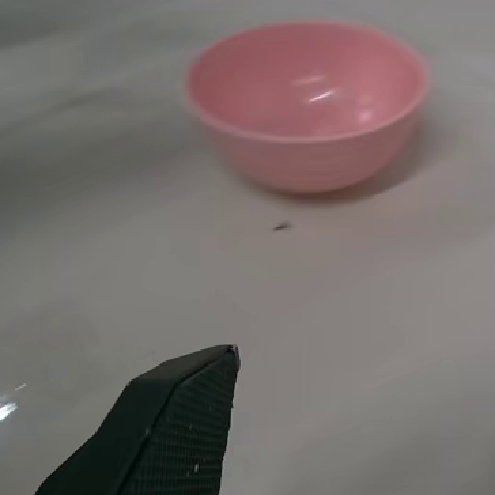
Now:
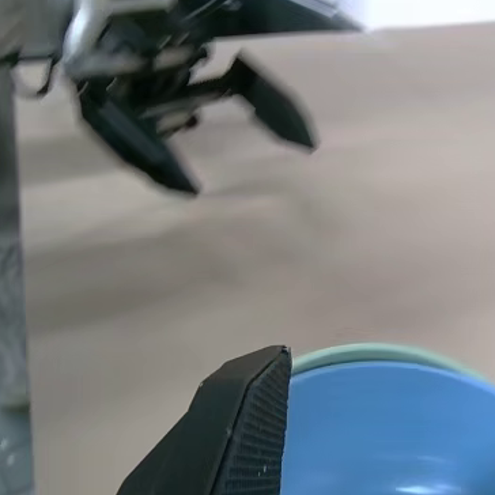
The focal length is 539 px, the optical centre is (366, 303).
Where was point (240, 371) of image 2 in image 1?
on the gripper
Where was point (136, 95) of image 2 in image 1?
out of view
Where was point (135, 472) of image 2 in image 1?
on the gripper
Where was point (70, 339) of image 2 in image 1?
out of view
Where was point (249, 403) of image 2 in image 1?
on the gripper
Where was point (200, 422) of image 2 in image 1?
on the gripper
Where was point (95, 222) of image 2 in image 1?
out of view
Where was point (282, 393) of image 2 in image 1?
on the gripper
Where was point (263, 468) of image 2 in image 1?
on the gripper
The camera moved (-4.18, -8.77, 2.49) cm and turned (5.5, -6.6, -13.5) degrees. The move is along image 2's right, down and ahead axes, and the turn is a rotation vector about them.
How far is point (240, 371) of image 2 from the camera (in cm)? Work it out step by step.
In image 1: it moves with the camera, so can't triangulate
Estimated depth ≈ 8.2 cm
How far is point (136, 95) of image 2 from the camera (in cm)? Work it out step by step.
In image 1: out of view, so can't triangulate
Estimated depth ≈ 28.0 cm
